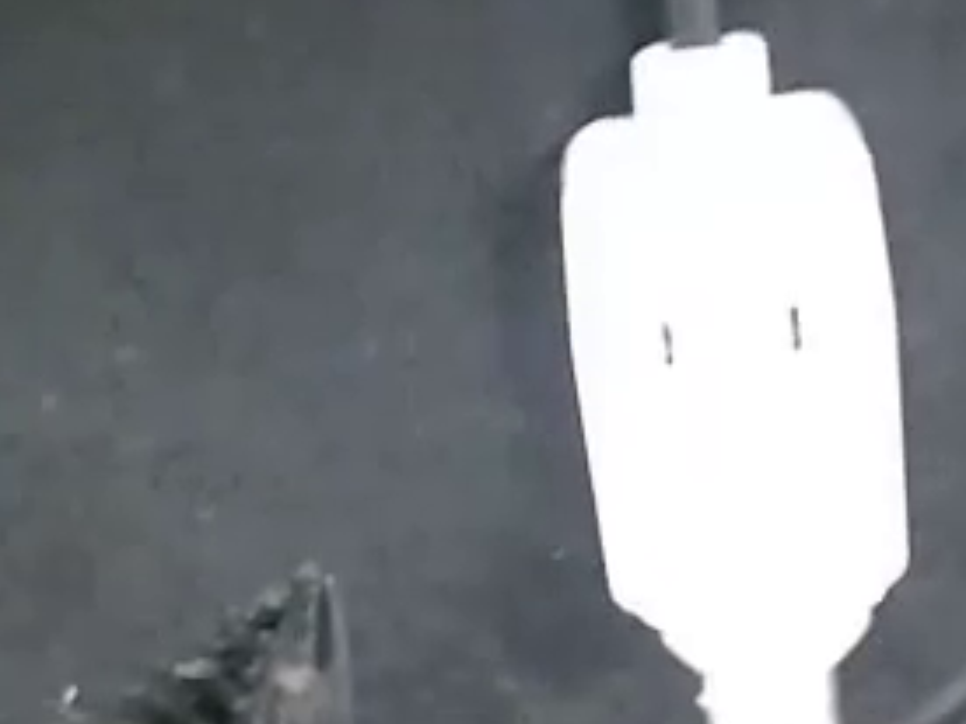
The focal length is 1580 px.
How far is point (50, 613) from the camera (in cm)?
19.3
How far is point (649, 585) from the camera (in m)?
0.160
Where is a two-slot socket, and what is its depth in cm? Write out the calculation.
Pixel: (736, 368)
Edges: (583, 427), (897, 402)
Apparent size = √((897 − 583)² + (427 − 402)²) = 315 px
True size ≈ 3.1 cm
Distance = focal length × true size / apparent size = 1580 × 3.1 / 315 = 15.5 cm
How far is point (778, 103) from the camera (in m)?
0.153
